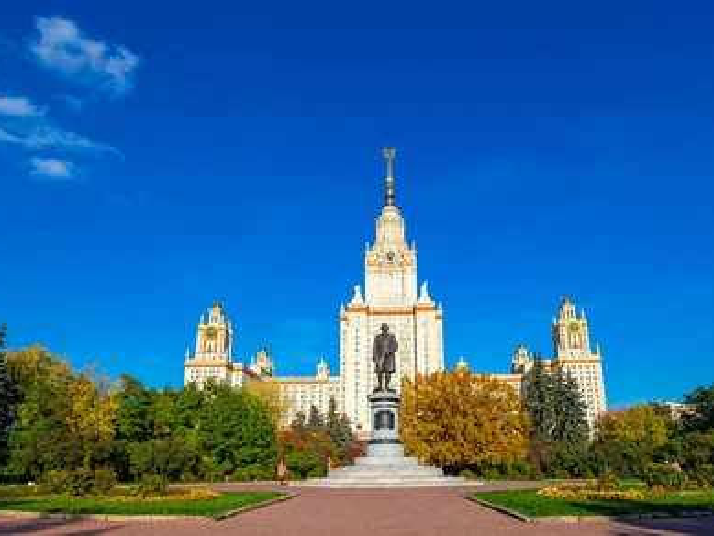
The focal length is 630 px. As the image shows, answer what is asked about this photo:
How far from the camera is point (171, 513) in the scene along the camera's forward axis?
13970mm

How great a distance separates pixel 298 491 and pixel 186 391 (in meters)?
22.0

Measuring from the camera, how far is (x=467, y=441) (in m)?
37.9

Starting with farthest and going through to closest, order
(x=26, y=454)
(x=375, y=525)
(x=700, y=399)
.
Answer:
(x=700, y=399), (x=26, y=454), (x=375, y=525)

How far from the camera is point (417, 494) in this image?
20.4m

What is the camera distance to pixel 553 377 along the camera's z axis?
184ft

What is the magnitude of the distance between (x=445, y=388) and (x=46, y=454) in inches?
912

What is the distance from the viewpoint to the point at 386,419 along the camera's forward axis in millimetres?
30075

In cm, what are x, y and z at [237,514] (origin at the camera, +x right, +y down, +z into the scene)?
(-273, 569, 1464)

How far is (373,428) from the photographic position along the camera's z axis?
99.0ft

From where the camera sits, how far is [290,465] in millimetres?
37873

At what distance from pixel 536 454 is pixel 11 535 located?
1442 inches

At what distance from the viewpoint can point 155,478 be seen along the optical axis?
18070mm

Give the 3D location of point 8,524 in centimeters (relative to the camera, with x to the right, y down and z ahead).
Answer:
(-727, 535, 1347)

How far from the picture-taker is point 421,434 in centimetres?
4018

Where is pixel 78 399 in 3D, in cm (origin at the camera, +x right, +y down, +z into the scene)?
(-2113, 998, 4876)

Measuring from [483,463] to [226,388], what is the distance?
18.3m

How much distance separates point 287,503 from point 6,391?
3134 centimetres

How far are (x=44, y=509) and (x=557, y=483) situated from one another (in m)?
22.5

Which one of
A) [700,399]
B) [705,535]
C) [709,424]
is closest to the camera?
[705,535]

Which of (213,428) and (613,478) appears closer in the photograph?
(613,478)

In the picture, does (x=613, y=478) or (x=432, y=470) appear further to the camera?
(x=432, y=470)

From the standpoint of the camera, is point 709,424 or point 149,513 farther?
point 709,424
